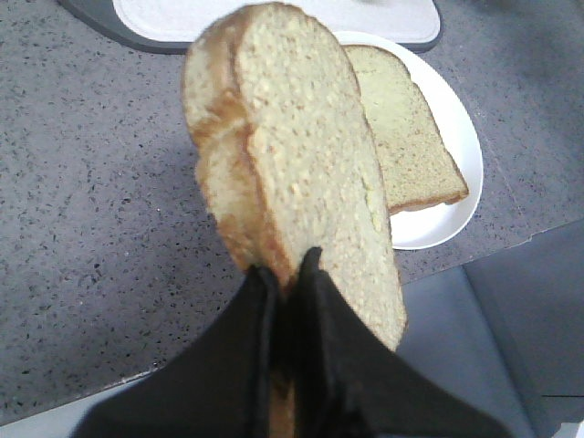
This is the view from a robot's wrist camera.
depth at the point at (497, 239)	37.0 centimeters.
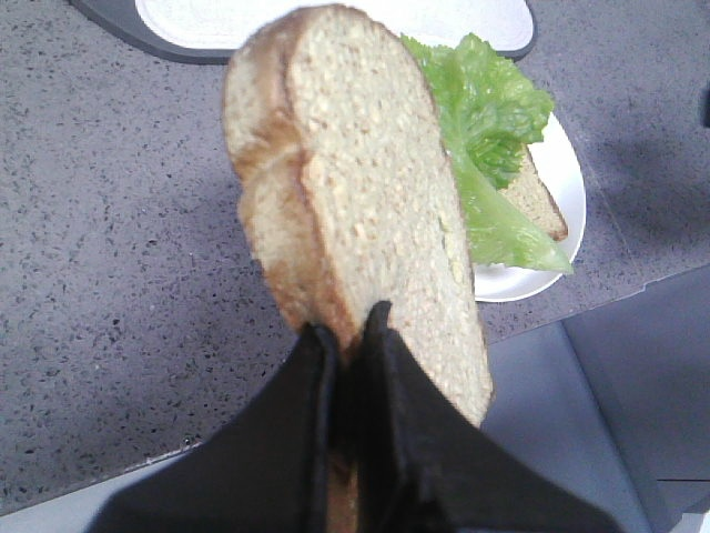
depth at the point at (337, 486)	10.5 centimeters.
